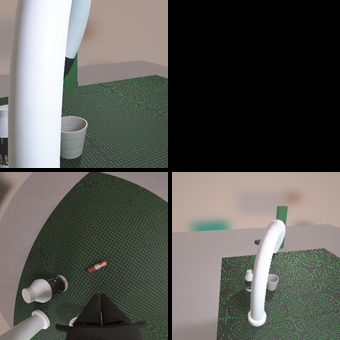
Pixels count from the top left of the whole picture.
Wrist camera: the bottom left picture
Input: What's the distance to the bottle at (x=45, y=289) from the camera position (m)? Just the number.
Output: 0.170
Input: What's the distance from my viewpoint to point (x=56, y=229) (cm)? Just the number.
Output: 29.0
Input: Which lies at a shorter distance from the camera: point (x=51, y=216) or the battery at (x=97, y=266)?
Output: battery at (x=97, y=266)
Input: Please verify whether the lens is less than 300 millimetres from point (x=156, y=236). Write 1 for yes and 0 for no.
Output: 1
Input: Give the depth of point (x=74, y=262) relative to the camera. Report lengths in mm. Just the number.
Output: 259
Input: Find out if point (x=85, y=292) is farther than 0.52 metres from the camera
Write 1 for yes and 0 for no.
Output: 0
